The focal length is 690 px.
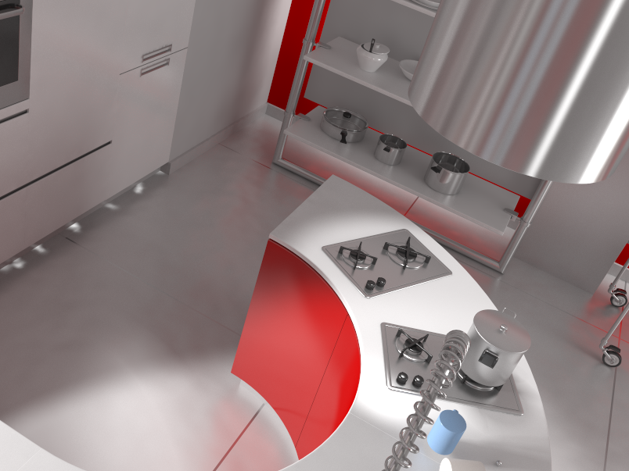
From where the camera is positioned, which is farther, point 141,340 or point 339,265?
point 141,340

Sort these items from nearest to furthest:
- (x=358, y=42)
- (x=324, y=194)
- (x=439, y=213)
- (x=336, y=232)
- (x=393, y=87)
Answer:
(x=336, y=232) → (x=324, y=194) → (x=393, y=87) → (x=358, y=42) → (x=439, y=213)

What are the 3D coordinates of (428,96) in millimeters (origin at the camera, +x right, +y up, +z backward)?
(313, 383, -1902)

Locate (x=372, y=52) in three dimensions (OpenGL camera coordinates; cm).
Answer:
(34, 107, -402)

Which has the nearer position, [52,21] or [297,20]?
[52,21]

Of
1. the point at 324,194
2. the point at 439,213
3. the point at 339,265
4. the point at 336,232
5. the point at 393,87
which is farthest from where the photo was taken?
the point at 439,213

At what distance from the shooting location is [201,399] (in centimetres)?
304

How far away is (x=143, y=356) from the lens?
3148mm

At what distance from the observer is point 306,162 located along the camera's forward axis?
494 centimetres

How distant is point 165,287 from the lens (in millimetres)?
3543

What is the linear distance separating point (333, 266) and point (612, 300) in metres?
2.64

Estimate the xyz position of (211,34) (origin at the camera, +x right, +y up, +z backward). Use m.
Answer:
(-0.61, 1.19, -4.05)

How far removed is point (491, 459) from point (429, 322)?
556mm

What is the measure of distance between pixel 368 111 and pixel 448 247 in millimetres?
1063

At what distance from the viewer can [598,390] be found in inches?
149

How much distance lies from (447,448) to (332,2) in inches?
128

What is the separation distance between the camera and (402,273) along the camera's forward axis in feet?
8.67

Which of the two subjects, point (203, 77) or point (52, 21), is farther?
point (203, 77)

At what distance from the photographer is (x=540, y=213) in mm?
4428

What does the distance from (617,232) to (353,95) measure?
1.89 metres

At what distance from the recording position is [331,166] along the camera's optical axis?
4978 mm

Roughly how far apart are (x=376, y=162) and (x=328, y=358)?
200cm

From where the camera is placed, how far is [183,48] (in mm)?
3827
